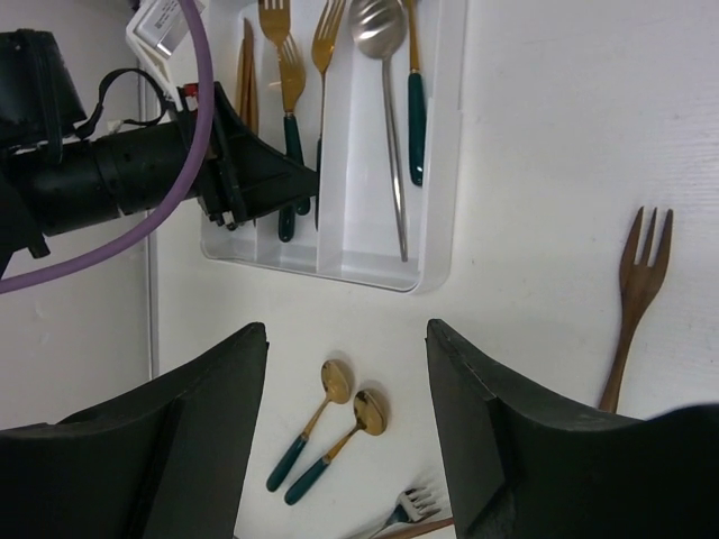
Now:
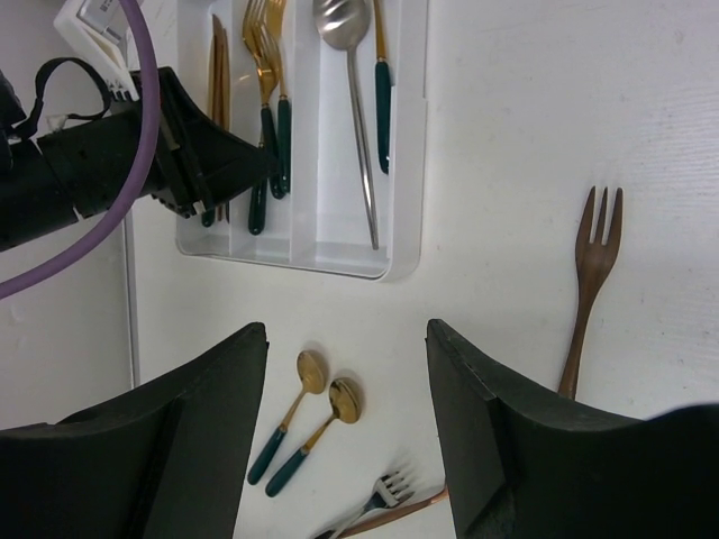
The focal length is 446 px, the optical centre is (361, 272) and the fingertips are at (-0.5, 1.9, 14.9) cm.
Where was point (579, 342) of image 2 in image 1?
[620, 367]
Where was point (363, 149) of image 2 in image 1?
[395, 160]
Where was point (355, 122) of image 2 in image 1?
[388, 133]
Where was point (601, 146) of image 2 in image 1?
[651, 165]
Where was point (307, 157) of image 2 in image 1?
[336, 166]
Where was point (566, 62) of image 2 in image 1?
[616, 77]
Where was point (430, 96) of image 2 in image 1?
[466, 108]
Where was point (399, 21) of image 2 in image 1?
[438, 32]
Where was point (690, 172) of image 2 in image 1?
out of view
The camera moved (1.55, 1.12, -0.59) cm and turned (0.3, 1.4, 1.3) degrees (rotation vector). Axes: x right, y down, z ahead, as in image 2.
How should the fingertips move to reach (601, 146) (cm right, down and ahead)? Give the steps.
Match in image 1: (651, 165)
Lens distortion: small
With the camera's turn undone = (651, 165) rotated by (-0.3, -1.4, -1.3) degrees = (633, 163)
Disparity in x = 633 − 601 = 32 px
Pixels from centre = 633 − 361 = 272 px
Depth = (focal length × move right − pixels from centre × move ahead) ÷ disparity = (446 × 1.55 − 272 × (-0.59)) ÷ 32 = (691.3 − (-160.48)) ÷ 32 = 851.78 ÷ 32 = 26.6 cm
Right of the camera ≈ 14.5 cm
Down from the camera ≈ -7.6 cm
Offset = (right, down, depth) − fingertips = (14.5, -7.6, 26.6) − (-0.5, 1.9, 14.9) = (15.0, -9.5, 11.7) cm
Between the fingers? no
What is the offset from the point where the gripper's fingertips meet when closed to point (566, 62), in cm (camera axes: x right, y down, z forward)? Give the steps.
Match in image 1: (616, 77)
Lens distortion: small
With the camera's turn undone = (616, 77) rotated by (-0.3, -1.4, -1.3) degrees = (597, 77)
Disparity in x = 597 − 566 = 31 px
Pixels from centre = 597 − 361 = 236 px
Depth = (focal length × move right − pixels from centre × move ahead) ÷ disparity = (446 × 1.55 − 236 × (-0.59)) ÷ 31 = (691.3 − (-139.24)) ÷ 31 = 830.54 ÷ 31 = 26.8 cm
Right of the camera ≈ 12.5 cm
Down from the camera ≈ -12.8 cm
Offset = (right, down, depth) − fingertips = (12.5, -12.8, 26.8) − (-0.5, 1.9, 14.9) = (13.0, -14.7, 11.9) cm
Between the fingers? no
